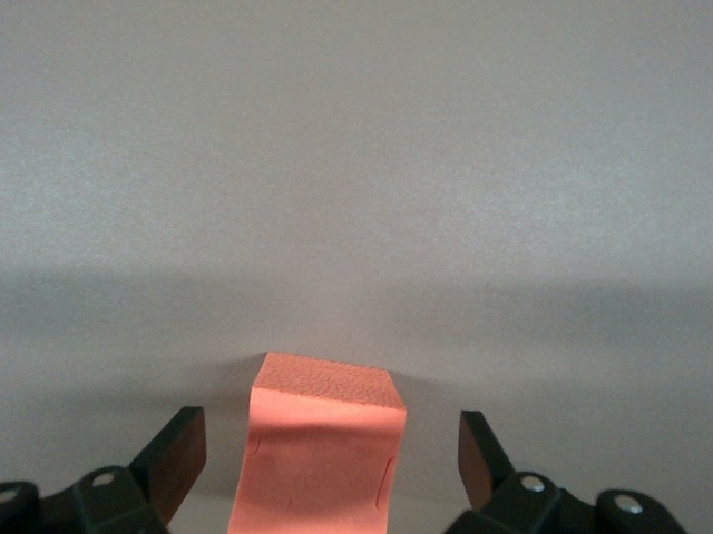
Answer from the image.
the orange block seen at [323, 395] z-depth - 6.1 inches
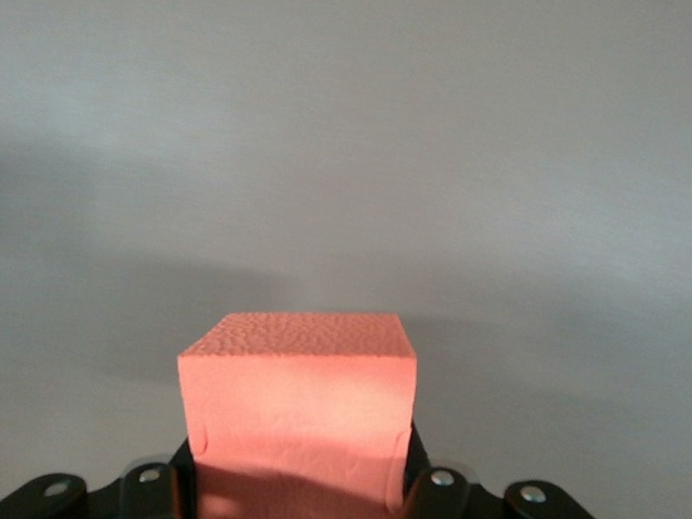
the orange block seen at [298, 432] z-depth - 4.9 inches
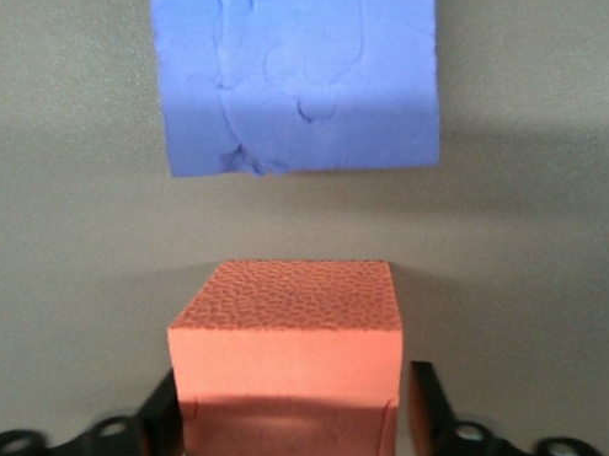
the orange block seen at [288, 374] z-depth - 4.8 inches
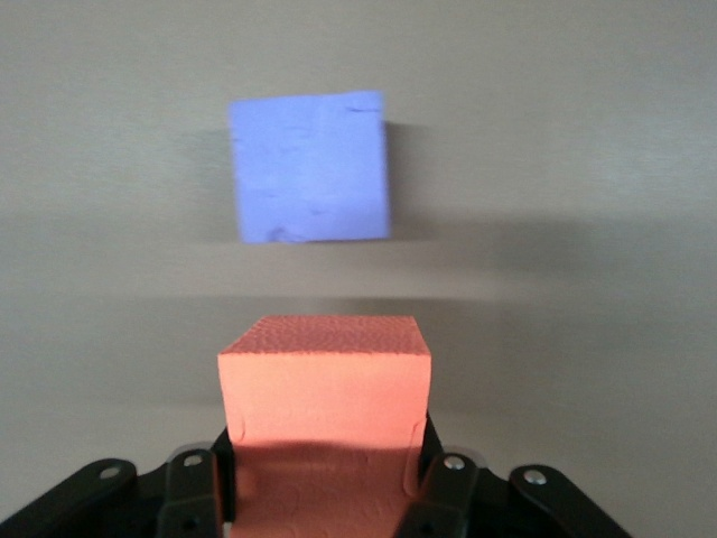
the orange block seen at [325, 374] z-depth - 4.7 inches
